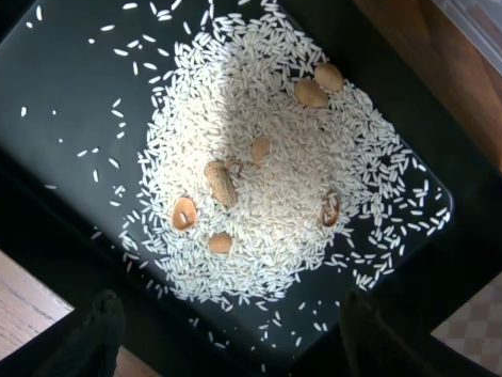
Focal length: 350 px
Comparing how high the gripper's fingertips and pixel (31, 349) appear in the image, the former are higher.
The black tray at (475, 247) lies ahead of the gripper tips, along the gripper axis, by 8.4 cm.
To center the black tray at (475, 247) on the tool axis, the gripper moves 13.7 cm to the right and 4.1 cm down.
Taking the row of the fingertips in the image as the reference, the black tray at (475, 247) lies above it.
